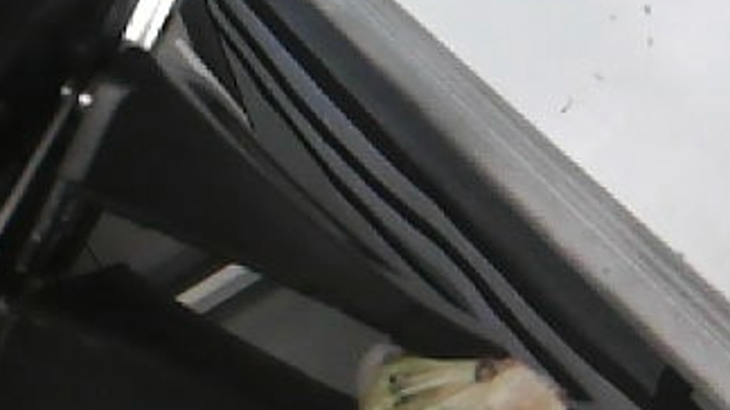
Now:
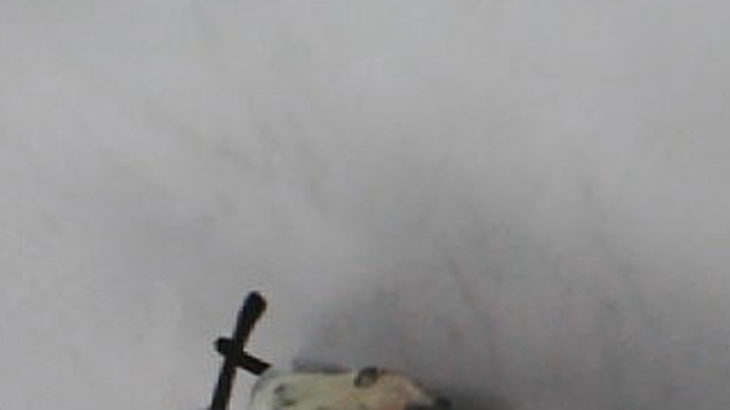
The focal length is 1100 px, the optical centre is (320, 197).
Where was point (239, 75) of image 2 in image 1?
out of view
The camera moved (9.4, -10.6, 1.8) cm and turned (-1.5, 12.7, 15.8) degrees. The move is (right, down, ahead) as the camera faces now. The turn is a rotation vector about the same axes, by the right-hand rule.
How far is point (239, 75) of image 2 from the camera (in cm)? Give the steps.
Match in image 1: out of view, so can't triangulate
Depth ≈ 18.7 cm
